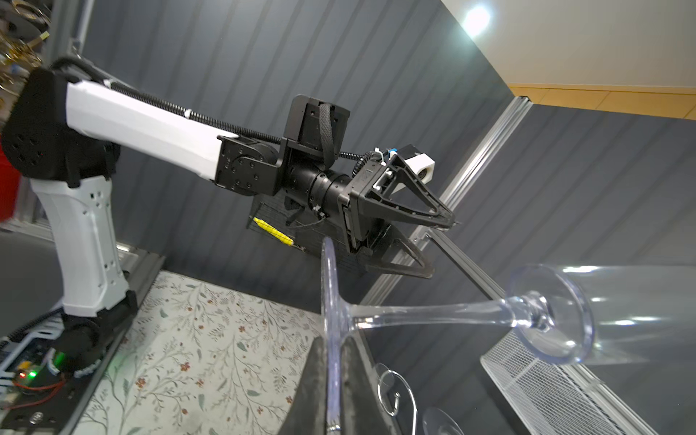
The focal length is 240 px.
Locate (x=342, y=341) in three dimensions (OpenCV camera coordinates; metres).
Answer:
(0.002, 0.040, 0.081)

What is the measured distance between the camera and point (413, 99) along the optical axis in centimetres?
69.6

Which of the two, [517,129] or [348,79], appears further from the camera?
[517,129]

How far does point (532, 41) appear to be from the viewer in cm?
57.4

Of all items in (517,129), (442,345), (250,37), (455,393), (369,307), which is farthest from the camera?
(517,129)

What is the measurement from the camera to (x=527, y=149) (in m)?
0.72

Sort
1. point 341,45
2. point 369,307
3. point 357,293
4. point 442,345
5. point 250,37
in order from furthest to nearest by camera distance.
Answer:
point 357,293 > point 442,345 > point 341,45 > point 250,37 > point 369,307

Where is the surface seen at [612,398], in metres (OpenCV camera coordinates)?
(0.471, 0.296, 0.413)

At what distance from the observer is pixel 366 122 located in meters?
0.69

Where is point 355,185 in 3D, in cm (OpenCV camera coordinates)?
(1.9, -2.4, 23.2)

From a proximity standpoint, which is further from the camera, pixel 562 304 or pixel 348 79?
pixel 348 79

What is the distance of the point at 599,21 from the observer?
18.27 inches

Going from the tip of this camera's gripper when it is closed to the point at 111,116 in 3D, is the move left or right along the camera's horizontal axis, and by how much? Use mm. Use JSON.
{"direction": "left", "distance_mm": 267}

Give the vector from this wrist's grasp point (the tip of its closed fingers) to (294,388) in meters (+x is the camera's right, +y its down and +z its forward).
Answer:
(-0.103, 0.370, 0.526)

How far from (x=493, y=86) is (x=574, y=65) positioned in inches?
7.55

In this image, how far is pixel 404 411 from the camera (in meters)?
0.74

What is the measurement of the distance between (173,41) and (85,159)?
338mm

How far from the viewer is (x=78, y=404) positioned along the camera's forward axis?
0.39 m

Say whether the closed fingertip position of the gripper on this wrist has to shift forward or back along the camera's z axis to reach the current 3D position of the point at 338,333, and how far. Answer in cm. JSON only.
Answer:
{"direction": "back", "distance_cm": 1.7}

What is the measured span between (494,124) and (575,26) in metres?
0.31

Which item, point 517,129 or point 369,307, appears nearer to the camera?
point 369,307

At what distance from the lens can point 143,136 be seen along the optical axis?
0.973ft

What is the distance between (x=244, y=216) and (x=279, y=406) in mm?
464

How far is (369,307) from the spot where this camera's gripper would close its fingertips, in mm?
23

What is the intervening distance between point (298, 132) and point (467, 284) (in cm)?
67.4

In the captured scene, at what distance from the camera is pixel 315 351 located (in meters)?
0.08

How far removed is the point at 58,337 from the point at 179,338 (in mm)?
221
